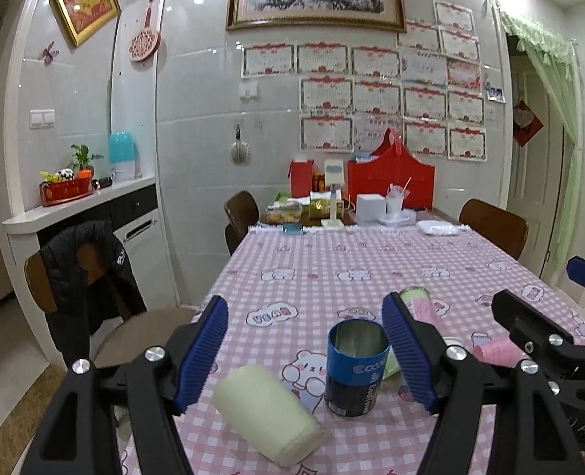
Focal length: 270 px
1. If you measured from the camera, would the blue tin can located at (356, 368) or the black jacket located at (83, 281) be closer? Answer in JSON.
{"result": "blue tin can"}
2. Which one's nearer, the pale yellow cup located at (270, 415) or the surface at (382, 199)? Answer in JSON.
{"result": "pale yellow cup located at (270, 415)"}
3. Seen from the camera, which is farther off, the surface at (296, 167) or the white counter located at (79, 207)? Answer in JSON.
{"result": "surface at (296, 167)"}
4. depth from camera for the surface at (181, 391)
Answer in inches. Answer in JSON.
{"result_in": 2.6}
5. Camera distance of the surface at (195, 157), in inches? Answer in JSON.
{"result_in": 54.7}
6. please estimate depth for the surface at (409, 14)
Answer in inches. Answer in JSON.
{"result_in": 40.4}
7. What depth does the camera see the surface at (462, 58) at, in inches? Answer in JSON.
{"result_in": 42.5}
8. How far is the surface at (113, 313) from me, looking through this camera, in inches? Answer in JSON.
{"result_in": 36.2}
